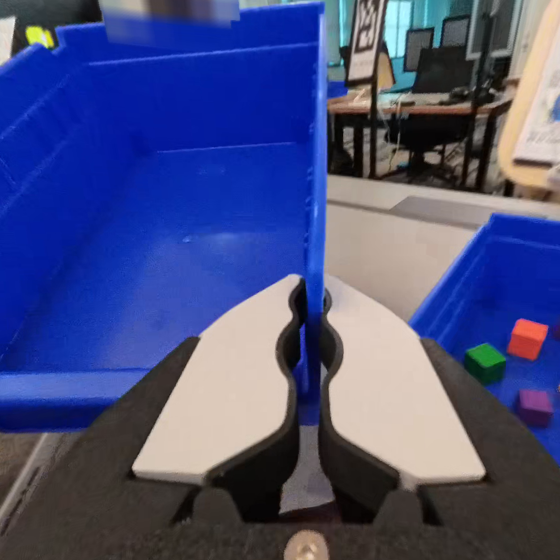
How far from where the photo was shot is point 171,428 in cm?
7.1

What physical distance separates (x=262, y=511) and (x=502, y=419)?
199 mm

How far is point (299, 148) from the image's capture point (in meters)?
0.340

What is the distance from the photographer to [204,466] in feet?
0.208

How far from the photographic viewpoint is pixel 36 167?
0.272 metres

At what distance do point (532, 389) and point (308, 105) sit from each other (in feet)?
1.039

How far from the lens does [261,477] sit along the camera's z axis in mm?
68

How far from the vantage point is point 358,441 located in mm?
65

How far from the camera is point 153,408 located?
0.076 meters

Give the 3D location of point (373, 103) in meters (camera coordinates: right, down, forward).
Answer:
(0.338, -0.610, 1.285)

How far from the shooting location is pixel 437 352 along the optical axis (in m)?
0.086

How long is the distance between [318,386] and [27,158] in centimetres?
25.4

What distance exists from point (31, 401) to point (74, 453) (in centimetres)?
8.8

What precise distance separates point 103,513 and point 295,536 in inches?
1.24

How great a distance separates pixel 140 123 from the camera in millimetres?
356

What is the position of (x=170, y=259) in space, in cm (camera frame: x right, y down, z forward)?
(-7.5, -1.2, 26.7)

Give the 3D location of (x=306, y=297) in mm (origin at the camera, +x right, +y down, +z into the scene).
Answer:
(10, 7, 120)
